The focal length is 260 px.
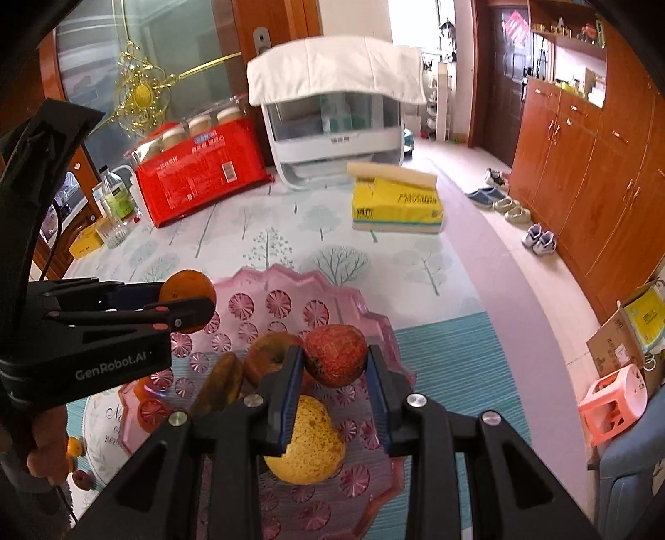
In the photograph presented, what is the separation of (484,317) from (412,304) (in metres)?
0.093

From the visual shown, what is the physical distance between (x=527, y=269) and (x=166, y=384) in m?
1.670

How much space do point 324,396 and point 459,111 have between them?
3.391 meters

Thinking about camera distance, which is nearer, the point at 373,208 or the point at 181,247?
the point at 373,208

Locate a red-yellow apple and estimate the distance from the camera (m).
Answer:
(269, 355), 0.203 m

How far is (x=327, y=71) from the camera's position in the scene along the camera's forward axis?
0.293m

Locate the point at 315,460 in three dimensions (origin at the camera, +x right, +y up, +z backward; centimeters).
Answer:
(-1.1, -11.4, -13.7)

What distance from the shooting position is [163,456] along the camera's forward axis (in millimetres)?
50

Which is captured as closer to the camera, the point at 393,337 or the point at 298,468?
the point at 298,468

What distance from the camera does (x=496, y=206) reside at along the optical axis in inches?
61.30

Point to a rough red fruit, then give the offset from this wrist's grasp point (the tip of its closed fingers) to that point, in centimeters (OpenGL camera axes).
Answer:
(335,355), offset (0.0, 0.7, 2.3)

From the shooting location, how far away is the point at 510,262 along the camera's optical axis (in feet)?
1.028

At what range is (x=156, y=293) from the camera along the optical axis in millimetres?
156

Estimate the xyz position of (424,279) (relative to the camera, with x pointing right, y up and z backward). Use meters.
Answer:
(0.118, 0.008, -0.313)

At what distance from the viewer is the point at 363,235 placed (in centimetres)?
37.8

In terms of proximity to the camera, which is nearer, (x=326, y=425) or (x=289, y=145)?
(x=326, y=425)

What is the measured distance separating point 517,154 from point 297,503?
89.28 inches

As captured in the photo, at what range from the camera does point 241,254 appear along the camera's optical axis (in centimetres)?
38.4

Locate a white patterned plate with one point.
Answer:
[103, 436]

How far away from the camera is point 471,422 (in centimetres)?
6.6

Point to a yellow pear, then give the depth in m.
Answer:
[307,440], 0.142 m
